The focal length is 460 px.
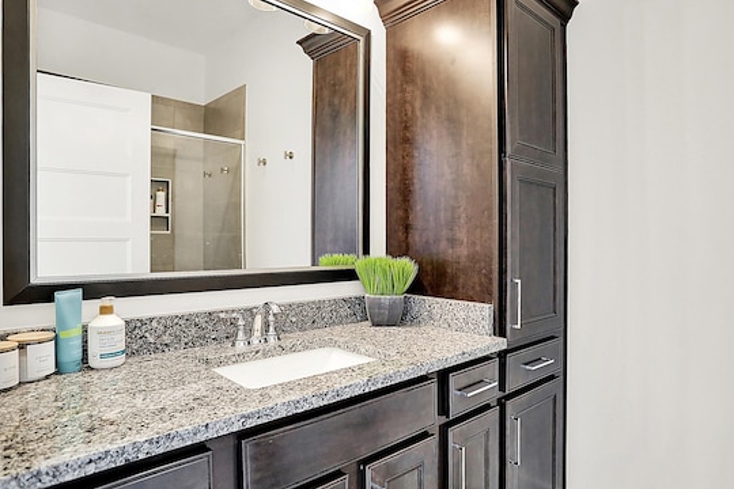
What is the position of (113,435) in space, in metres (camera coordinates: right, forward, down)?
(-0.41, 0.78, 0.31)

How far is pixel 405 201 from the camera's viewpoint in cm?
188

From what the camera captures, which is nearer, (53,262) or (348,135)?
(53,262)

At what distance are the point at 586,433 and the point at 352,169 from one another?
4.89ft

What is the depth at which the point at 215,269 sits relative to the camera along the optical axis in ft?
4.94

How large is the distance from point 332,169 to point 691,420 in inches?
64.9

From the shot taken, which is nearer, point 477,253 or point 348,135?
point 477,253

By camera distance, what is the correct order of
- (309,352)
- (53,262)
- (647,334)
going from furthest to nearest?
(647,334) → (309,352) → (53,262)

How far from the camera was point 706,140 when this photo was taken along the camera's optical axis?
1569mm

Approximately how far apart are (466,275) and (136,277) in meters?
1.07

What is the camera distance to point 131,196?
135cm

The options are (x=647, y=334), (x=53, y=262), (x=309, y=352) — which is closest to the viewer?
(x=53, y=262)

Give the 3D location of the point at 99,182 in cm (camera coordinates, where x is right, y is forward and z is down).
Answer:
(-73, 130, -17)

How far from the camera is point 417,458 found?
1.25 meters

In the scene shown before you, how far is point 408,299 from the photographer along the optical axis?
1.87m

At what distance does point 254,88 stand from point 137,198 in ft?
1.85

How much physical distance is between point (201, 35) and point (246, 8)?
0.20 m

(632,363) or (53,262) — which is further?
(632,363)

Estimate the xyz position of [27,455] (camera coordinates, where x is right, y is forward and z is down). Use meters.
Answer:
(-0.50, 0.72, 0.31)

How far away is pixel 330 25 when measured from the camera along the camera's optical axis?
6.01 feet

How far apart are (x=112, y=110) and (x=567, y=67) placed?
175 cm

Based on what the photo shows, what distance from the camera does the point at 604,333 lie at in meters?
1.86

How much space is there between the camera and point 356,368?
119cm
